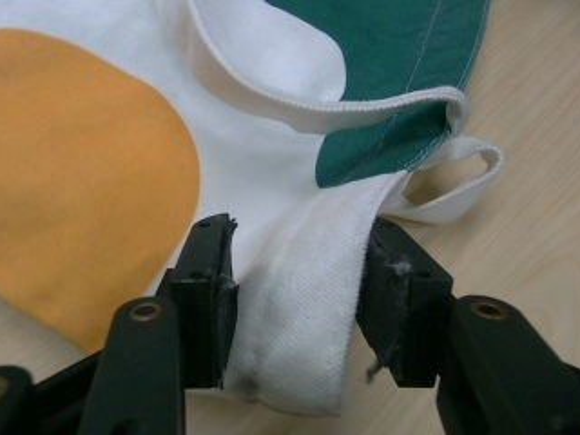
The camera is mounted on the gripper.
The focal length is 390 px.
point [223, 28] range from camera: 19.2 cm.
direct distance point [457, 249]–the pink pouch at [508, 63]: Pink pouch not found.
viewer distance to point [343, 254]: 8.7 cm.
